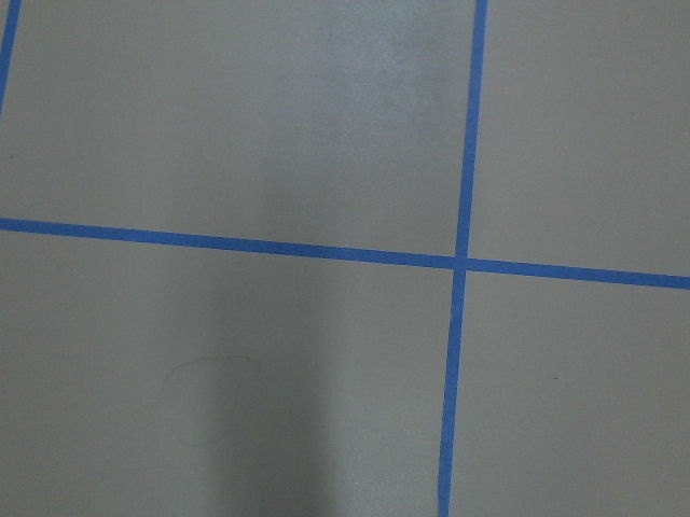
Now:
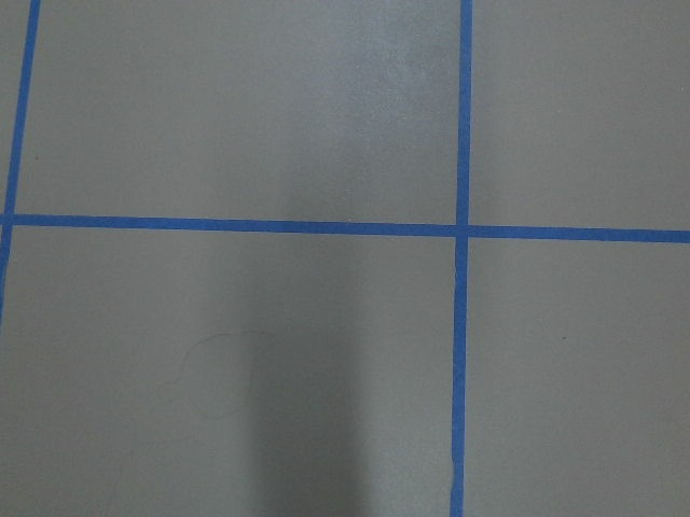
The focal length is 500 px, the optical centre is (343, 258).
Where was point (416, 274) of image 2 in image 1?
[411, 305]
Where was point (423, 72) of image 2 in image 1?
[430, 96]
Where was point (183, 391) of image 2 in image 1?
[161, 415]
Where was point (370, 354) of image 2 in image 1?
[359, 386]
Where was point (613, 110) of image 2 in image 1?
[620, 150]
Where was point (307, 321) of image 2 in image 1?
[296, 348]
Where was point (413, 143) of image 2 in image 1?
[416, 169]
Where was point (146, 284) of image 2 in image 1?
[126, 299]
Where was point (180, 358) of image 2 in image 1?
[159, 379]
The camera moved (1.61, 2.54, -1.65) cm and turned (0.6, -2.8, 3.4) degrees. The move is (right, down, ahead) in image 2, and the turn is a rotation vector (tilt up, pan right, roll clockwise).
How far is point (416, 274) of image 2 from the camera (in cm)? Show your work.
In image 1: (411, 305)
Lens distortion: small
Corrected for the turn = (411, 305) rotated by (-0.6, 2.8, -3.4) degrees = (439, 306)
Disparity in y = 306 - 274 = 32 px
Pixels from centre = 306 - 258 = 48 px
Depth = (focal length · move down - pixels from centre · move ahead) / disparity = (500 · 2.54 - 48 · (-1.65)) / 32 = (1270 - (-79.2)) / 32 = 1349.2 / 32 = 42.2 cm
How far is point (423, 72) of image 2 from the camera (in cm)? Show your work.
In image 1: (430, 96)
Lens distortion: small
Corrected for the turn = (430, 96) rotated by (-0.6, 2.8, -3.4) degrees = (445, 95)
Disparity in y = 95 - 72 = 23 px
Pixels from centre = 95 - 258 = -163 px
Depth = (focal length · move down - pixels from centre · move ahead) / disparity = (500 · 2.54 - (-163) · (-1.65)) / 23 = (1270 - 268.95) / 23 = 1001.05 / 23 = 43.5 cm
